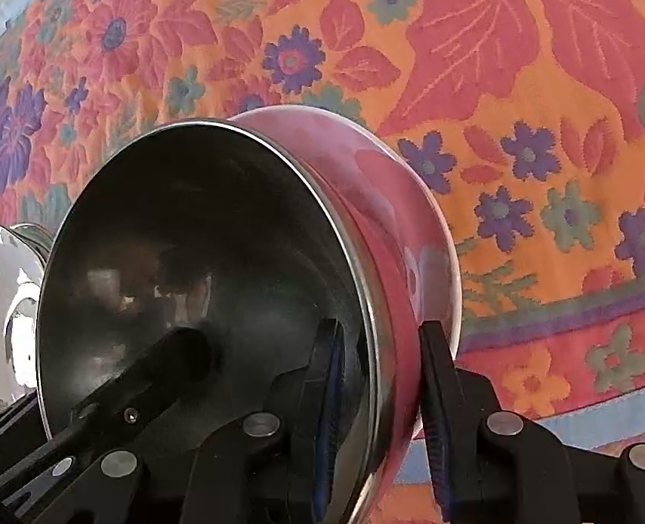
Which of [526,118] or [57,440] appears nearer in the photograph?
[57,440]

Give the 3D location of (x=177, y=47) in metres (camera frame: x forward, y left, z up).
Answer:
(0.293, 0.106, 0.148)

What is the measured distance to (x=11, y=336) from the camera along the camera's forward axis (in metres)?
0.32

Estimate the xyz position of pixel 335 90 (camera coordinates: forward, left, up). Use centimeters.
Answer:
(23.5, -0.6, 9.1)

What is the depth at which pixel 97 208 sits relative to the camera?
0.445 feet

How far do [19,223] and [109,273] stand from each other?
0.30 metres

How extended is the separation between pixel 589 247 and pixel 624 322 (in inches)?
1.45

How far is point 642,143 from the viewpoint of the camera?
0.550 feet

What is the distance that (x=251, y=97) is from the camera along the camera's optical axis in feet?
0.85

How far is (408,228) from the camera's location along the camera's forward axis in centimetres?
13.9

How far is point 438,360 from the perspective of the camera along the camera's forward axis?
0.321 feet

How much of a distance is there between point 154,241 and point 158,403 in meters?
0.05

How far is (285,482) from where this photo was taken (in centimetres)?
7.2

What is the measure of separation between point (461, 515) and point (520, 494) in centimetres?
1.0

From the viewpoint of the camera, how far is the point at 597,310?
17.3cm

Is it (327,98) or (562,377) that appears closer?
(562,377)

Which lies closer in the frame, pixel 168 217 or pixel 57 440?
pixel 57 440

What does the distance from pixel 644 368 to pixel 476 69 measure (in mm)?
161

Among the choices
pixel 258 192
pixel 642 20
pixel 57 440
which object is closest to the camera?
pixel 57 440

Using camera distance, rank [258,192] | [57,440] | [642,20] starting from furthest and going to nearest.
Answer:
[642,20], [258,192], [57,440]

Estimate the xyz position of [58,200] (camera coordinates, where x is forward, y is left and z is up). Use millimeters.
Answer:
(335, 217, 45)

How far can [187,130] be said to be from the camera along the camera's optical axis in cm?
11.8

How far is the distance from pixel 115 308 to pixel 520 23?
221mm
